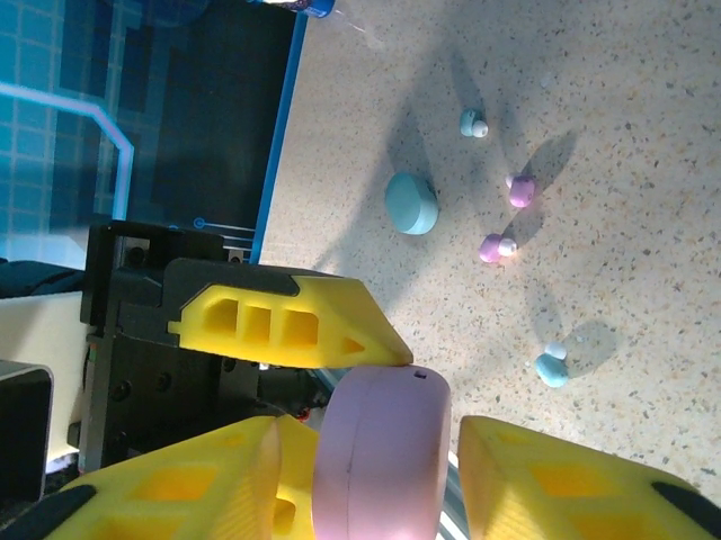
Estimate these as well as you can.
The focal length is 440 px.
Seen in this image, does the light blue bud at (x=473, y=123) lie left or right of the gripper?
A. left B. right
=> B
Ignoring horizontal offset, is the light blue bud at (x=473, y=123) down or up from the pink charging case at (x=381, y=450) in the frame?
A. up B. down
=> A
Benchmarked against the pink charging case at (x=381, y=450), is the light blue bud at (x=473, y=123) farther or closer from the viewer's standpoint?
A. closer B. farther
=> B
